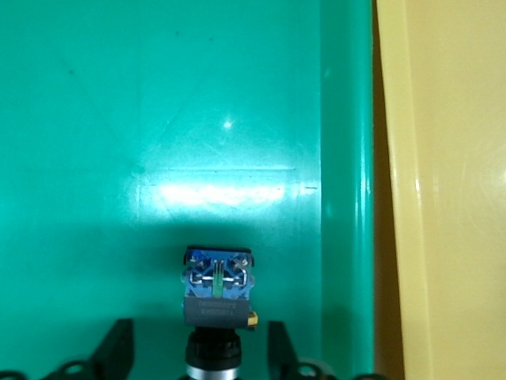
Looking down the gripper's axis, the fingertips are behind the green tray located at (118, 132) by 4.7cm.
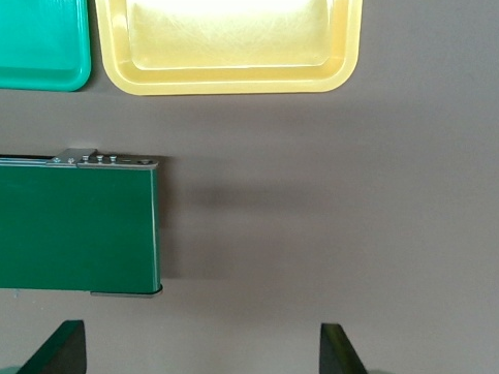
Looking down the gripper's axis, the fingertips are behind the yellow tray located at (201, 14) by 28.6cm.
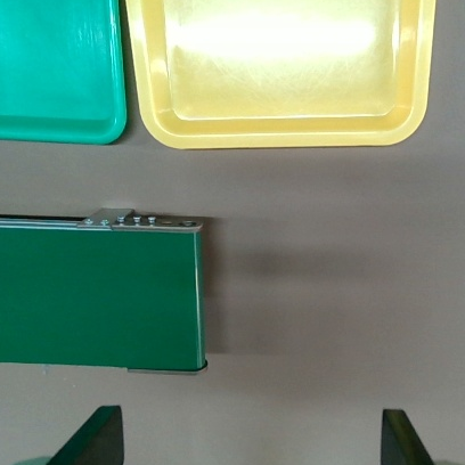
Looking down the gripper's axis, the fingertips are behind the yellow tray located at (243, 64) by 27.9cm.
